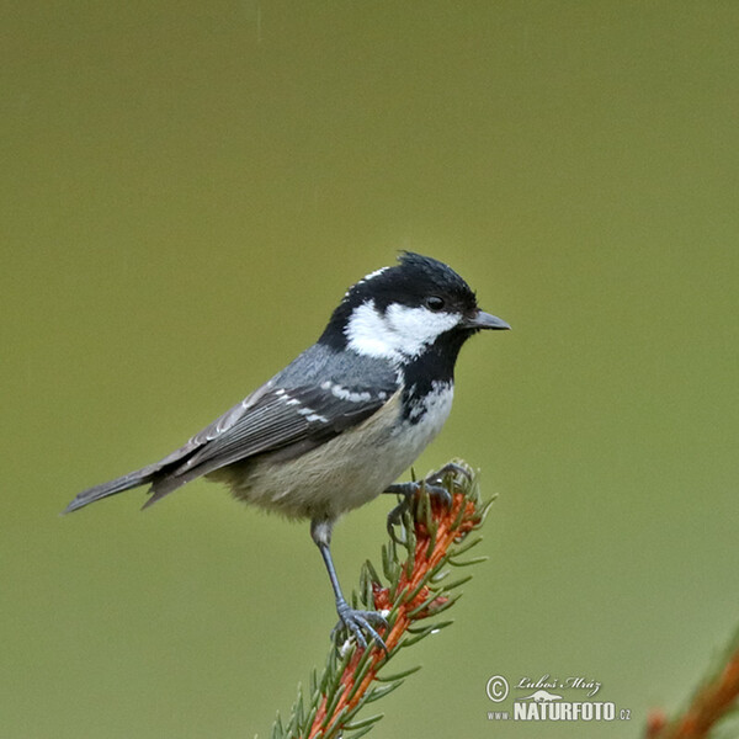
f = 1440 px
Next: the bird near (340, 414) or the spruce branch near (399, 606), which is closer to the camera? The spruce branch, I think.
